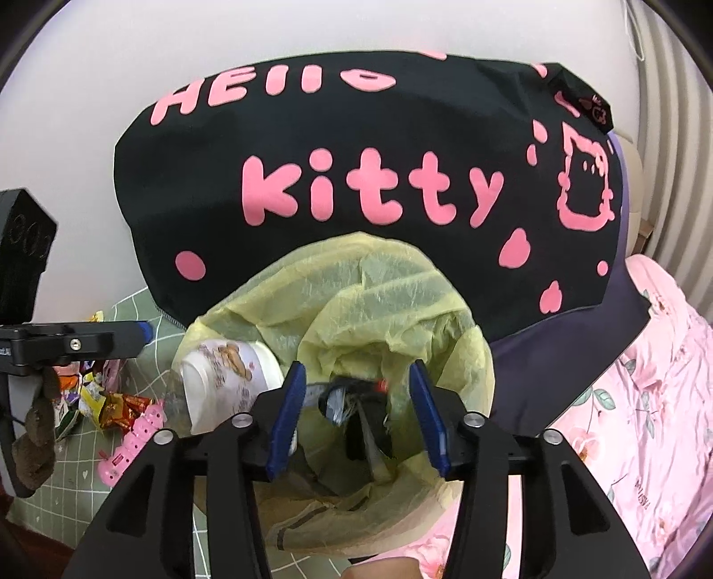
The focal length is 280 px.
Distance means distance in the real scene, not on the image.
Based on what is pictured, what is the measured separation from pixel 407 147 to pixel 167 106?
0.869ft

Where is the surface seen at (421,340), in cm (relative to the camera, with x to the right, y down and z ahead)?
(3.5, 2.2, 14.3)

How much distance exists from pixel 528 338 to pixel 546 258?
0.501ft

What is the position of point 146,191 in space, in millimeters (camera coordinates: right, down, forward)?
(-223, -115, 213)

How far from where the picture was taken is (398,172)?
0.779 ft

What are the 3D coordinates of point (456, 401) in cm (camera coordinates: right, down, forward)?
(3.5, 3.6, 8.8)

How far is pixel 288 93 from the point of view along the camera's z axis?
0.204 meters

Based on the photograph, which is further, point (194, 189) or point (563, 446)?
point (194, 189)

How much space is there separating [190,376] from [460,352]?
160 millimetres

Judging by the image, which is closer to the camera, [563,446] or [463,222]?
[563,446]

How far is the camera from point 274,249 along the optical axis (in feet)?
0.798

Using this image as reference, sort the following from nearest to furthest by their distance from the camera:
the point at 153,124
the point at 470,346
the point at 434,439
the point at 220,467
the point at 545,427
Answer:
the point at 220,467, the point at 434,439, the point at 470,346, the point at 153,124, the point at 545,427

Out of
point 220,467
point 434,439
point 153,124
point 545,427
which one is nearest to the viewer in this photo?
point 220,467

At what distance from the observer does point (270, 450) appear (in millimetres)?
66

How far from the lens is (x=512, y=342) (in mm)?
436

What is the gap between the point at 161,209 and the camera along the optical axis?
0.216 m

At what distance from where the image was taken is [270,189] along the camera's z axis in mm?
219

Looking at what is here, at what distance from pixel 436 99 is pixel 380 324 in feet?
0.786

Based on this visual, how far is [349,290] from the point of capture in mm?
177

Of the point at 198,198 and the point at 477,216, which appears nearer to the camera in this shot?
the point at 198,198

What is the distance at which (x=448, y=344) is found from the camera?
0.464 feet

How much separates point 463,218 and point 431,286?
16.4 centimetres

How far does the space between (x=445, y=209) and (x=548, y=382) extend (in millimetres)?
355
